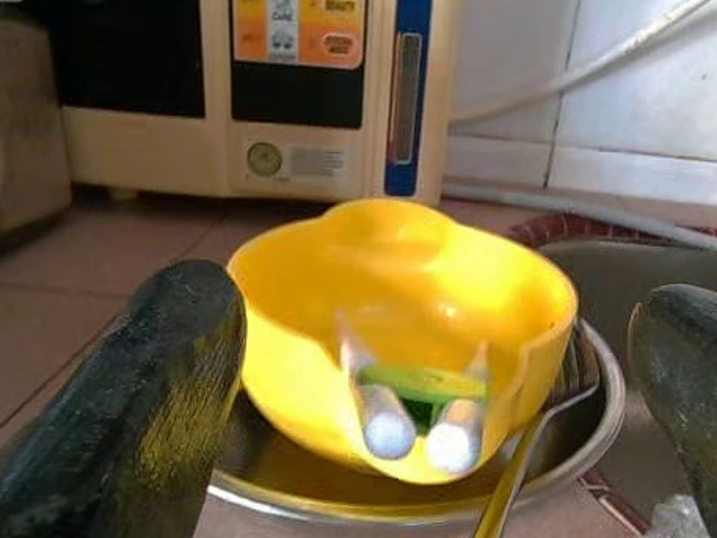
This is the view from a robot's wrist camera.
> Do you think point [538, 132] or point [360, 323] is closer to the camera?
point [360, 323]
> Along the viewing direction, how far away is point [416, 259] in inches?
10.1
> i need the depth for point [593, 226]
Answer in inches.
17.6
> Which sits in front relative to the camera, point [333, 248] or point [375, 146]?
point [333, 248]
> what's the real distance point [200, 234] to point [333, 248]
Answer in inches.
5.8
